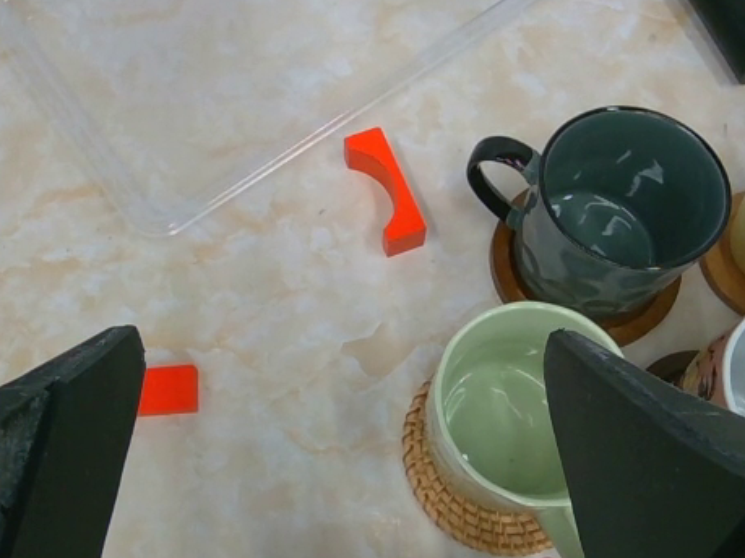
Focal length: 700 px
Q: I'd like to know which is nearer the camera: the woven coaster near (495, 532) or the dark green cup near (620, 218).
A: The woven coaster, I think.
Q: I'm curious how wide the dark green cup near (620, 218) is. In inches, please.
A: Around 4.2in, I'd say.
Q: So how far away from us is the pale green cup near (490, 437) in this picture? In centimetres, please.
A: It's roughly 37.3cm from the lens.
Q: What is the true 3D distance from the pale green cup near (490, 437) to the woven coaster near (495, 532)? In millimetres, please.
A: I'd say 48mm.
